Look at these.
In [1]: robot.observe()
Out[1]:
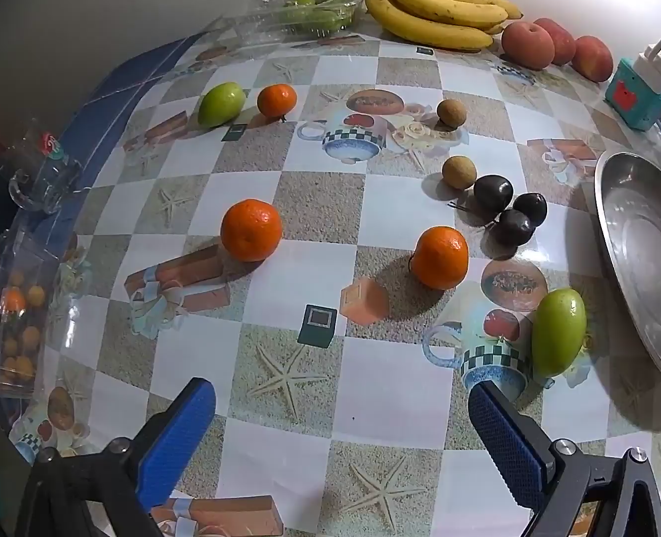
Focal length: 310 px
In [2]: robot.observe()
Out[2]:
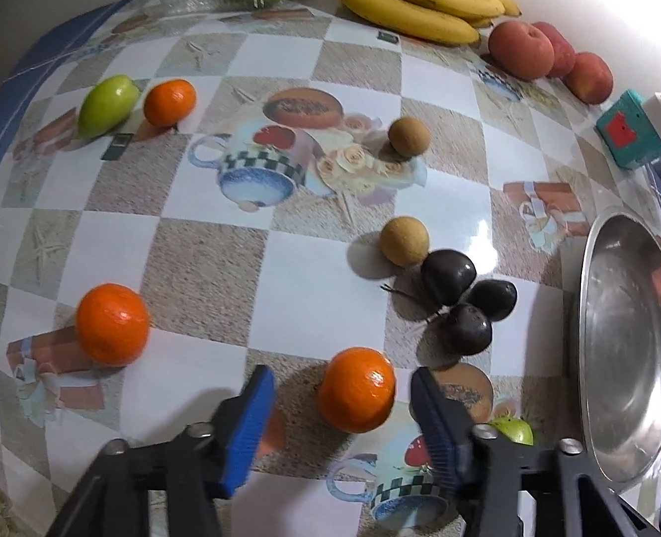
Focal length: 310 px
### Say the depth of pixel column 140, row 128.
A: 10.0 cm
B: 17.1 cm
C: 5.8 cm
B: 17.1 cm

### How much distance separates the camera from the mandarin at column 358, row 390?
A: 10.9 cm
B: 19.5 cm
A: 10.9 cm

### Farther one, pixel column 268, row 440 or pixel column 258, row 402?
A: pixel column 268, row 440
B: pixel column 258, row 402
A: pixel column 268, row 440

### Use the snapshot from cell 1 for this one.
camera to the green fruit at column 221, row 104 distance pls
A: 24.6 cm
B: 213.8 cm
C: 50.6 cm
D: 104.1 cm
A: 24.6 cm

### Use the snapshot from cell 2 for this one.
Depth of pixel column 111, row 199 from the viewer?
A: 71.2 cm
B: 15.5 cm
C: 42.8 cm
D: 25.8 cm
B: 15.5 cm

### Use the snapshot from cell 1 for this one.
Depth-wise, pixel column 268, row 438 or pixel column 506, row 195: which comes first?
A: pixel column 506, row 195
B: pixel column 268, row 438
B: pixel column 268, row 438

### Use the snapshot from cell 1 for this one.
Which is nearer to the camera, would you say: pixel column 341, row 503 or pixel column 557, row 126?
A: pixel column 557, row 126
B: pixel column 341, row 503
B: pixel column 341, row 503

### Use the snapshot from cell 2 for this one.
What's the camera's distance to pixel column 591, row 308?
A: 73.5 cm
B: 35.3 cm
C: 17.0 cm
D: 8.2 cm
C: 17.0 cm

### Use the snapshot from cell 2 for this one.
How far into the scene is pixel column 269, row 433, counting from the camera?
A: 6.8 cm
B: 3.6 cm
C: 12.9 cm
C: 12.9 cm

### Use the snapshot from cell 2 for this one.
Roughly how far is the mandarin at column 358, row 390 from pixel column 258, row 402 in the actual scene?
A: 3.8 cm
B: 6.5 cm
A: 3.8 cm

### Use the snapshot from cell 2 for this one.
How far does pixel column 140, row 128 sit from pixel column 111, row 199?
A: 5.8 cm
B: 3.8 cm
A: 5.8 cm

